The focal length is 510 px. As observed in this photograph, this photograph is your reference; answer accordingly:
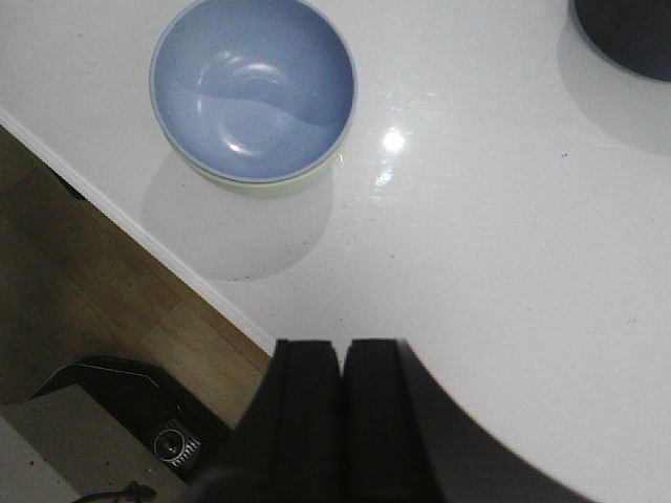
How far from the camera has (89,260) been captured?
115.1 centimetres

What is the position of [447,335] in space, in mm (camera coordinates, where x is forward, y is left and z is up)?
(362, -80, -68)

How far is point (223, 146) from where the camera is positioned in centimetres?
38.2

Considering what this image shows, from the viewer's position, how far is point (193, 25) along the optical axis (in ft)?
1.138

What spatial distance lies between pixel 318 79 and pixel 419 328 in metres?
0.196

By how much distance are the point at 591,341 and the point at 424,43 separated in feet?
0.908

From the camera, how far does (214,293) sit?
1.194 ft

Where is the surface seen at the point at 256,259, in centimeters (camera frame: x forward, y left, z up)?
(37.3, 5.5, -1.4)

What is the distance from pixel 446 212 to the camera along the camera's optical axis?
39.5 cm

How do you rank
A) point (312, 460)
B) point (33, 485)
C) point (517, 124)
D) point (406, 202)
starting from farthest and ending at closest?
point (33, 485) → point (517, 124) → point (406, 202) → point (312, 460)

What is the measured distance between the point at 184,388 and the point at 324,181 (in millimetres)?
810

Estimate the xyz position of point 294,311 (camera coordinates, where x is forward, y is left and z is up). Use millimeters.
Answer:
(361, 27, -51)

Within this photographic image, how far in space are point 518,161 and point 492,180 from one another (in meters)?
0.029

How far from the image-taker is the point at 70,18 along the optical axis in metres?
0.439

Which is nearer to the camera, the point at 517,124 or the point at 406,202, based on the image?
the point at 406,202

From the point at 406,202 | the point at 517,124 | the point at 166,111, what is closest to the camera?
the point at 166,111

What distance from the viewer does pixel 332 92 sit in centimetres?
37.4

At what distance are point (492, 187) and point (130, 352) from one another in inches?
36.05

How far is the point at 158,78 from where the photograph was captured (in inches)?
13.21

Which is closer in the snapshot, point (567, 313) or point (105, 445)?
point (567, 313)

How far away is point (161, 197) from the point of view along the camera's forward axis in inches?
15.22

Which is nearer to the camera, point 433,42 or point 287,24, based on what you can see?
point 287,24

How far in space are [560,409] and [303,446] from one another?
0.322m
